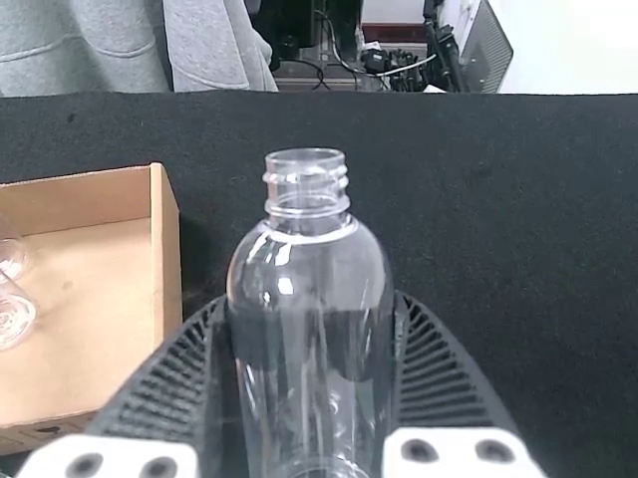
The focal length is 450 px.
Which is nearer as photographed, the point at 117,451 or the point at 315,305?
the point at 117,451

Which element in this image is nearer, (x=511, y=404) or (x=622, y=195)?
(x=511, y=404)

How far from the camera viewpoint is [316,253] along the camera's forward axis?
0.126 m

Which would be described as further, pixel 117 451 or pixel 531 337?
pixel 531 337

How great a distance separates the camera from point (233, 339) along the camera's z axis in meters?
0.140

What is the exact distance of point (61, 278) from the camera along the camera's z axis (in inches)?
12.29

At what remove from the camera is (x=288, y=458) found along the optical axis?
0.136 m

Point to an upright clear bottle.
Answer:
[310, 270]

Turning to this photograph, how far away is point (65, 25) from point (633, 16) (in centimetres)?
74.2

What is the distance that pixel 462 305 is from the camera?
0.291 m

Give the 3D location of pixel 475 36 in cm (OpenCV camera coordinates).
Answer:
(39.0, -48.5, 110.5)

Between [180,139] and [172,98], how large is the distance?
0.056 metres

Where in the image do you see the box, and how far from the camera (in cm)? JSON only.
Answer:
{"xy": [90, 298], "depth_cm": 30.4}

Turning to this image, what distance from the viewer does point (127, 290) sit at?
1.007ft

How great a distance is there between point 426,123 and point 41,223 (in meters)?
0.308

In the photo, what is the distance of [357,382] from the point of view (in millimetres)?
133

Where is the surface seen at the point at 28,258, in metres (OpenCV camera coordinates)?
(-0.201, 0.016, 0.320)

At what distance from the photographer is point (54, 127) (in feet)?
1.288

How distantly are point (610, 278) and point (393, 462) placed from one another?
0.913 feet
